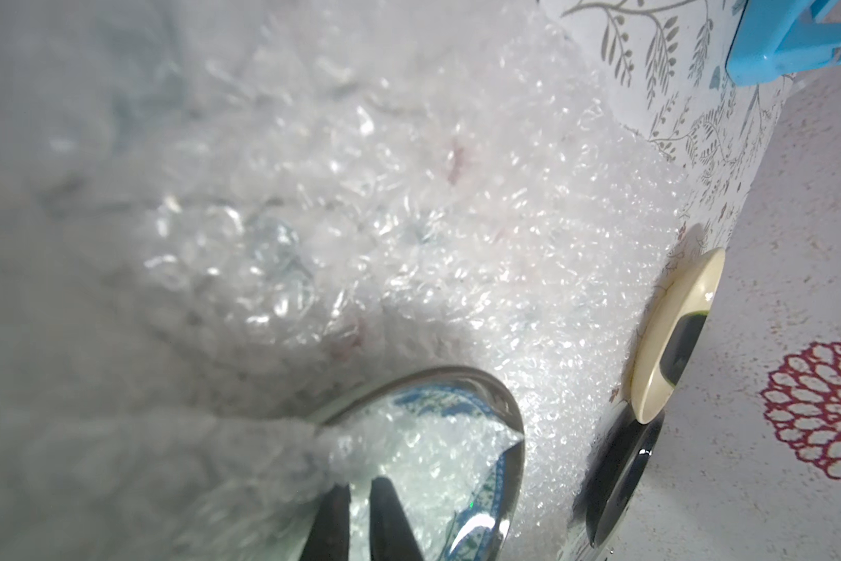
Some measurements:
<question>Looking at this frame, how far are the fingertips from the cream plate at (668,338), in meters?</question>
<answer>0.294 meters</answer>
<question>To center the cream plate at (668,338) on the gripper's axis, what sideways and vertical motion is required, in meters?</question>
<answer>0.234 meters to the right, 0.060 meters down</answer>
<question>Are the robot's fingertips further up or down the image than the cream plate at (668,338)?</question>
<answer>down</answer>
